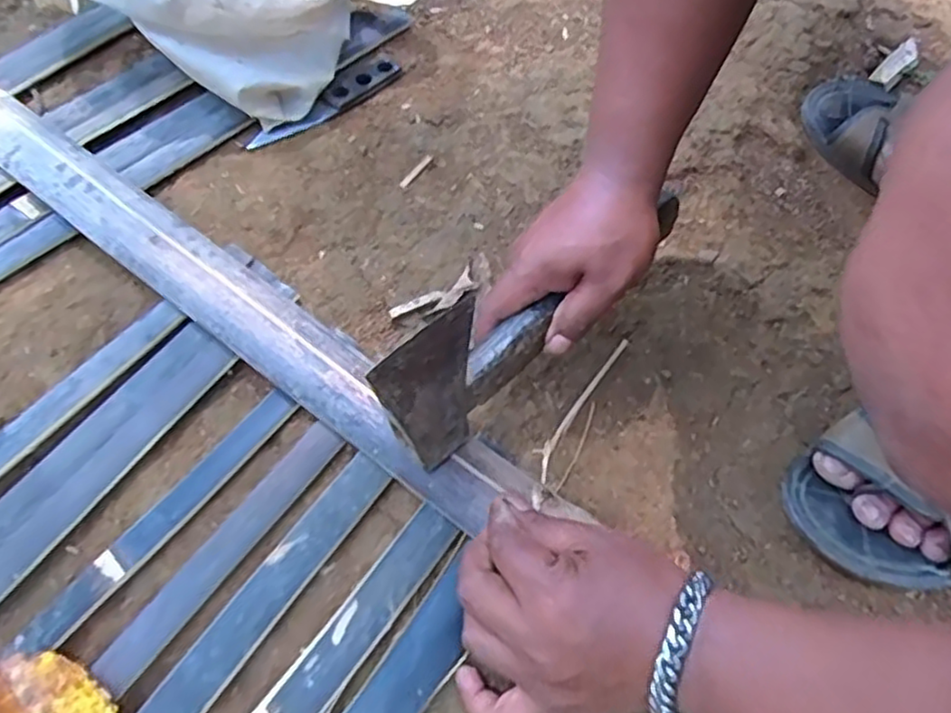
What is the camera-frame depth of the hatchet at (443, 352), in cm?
42.0
